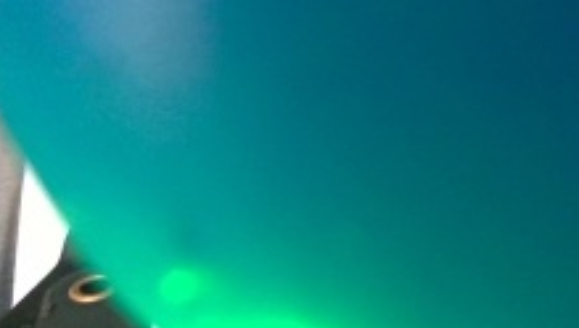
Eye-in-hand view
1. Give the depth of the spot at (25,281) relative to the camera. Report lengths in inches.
8.9 in
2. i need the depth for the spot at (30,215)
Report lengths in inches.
9.6 in
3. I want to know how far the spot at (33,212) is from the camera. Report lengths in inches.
9.6 in
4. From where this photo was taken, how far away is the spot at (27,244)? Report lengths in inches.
9.3 in
